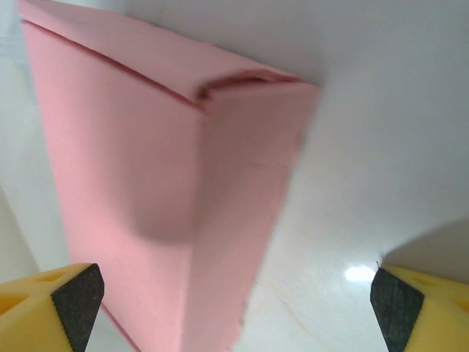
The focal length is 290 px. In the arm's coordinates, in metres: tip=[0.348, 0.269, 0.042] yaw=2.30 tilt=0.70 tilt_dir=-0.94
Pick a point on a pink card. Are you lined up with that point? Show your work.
Pink card: pixel (173, 132)
Going straight down, the gripper lands at: (284, 239)
Error right in the picture: about -0.007 m
Error up in the picture: about 0.051 m
Picture right, in the arm's axes = (cos(yaw), sin(yaw)) = (cos(2.30), sin(2.30)) = (-0.666, 0.746)
Picture up, in the arm's axes = (-sin(yaw), cos(yaw)) = (-0.746, -0.666)
Move = error right * picture right + error up * picture up = -0.007 * (-0.666, 0.746) + 0.051 * (-0.746, -0.666) = (-0.033, -0.039) m
Target = tip + move = (0.348, 0.269) + (-0.033, -0.039) = (0.315, 0.230) m
Distance to move = sqrt((-0.033)^2 + (-0.039)^2) = 0.051 m
Lined up (within 0.02 m)? 0.051 >= 0.02, so no
